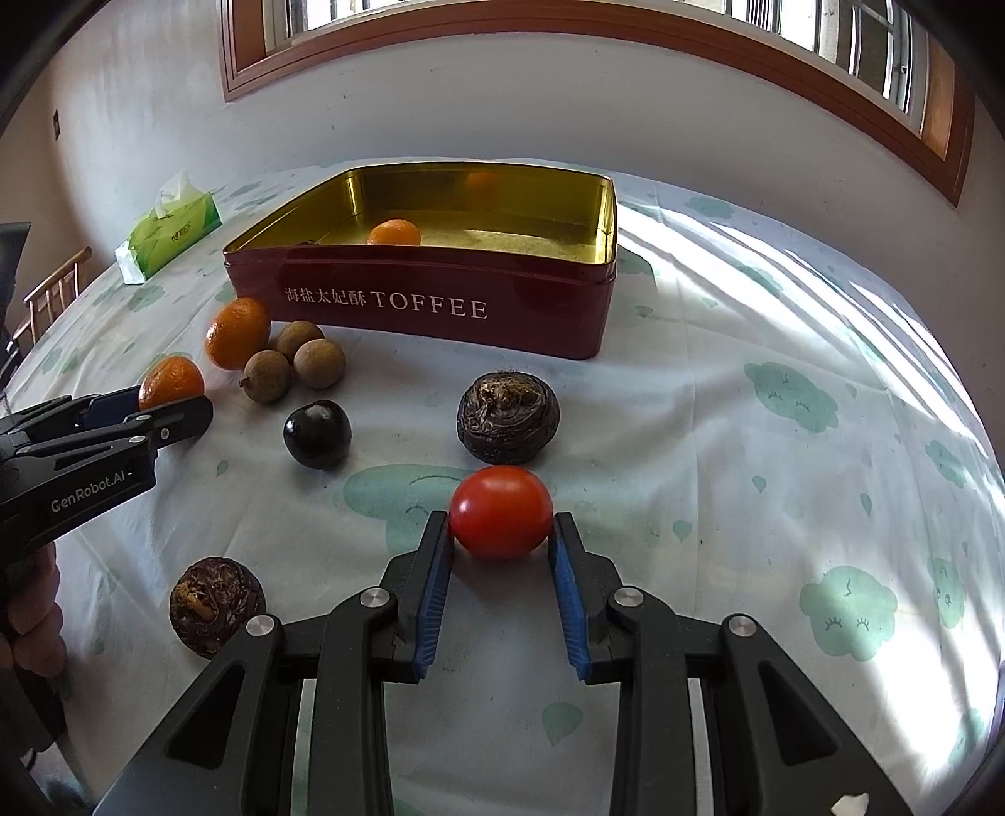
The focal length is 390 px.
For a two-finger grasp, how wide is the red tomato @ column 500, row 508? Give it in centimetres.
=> roughly 3 centimetres
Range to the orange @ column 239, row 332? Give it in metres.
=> roughly 0.16 metres
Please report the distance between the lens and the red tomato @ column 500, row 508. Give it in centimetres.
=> roughly 11 centimetres
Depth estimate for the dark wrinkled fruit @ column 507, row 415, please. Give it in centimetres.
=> roughly 13 centimetres
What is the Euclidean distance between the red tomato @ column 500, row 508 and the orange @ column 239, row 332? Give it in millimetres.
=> roughly 161 millimetres
